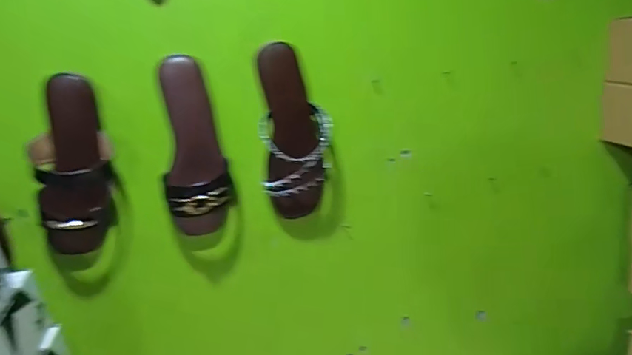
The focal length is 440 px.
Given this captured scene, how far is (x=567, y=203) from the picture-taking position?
787 millimetres

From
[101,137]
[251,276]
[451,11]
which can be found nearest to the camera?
[101,137]

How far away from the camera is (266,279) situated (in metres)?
0.938

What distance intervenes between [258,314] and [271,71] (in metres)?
0.549

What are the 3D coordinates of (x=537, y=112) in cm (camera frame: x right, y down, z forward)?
(36.1, -10.5, 72.1)

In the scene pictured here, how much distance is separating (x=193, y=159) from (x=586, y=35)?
0.632 meters

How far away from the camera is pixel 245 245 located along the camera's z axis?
0.681m

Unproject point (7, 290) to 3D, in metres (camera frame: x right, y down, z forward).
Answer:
(-0.370, 0.136, 0.532)

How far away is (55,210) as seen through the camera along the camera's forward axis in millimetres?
579

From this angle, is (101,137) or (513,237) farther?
(513,237)

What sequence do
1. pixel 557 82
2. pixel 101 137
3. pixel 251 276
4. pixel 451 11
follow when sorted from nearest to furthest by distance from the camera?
1. pixel 101 137
2. pixel 451 11
3. pixel 557 82
4. pixel 251 276

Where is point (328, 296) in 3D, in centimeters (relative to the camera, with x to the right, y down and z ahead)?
(2.8, 27.1, 100.3)

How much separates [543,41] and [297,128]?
0.406 metres

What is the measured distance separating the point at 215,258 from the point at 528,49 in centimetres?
57.9

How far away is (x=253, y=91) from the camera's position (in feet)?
2.022

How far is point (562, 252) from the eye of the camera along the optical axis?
82.5 cm

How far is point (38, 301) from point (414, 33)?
649mm

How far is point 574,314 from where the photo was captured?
0.890 m

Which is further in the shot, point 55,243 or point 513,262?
point 513,262

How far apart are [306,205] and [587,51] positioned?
0.512 meters

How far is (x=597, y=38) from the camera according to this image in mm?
703

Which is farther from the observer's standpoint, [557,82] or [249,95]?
[557,82]

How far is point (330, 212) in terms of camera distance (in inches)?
27.40
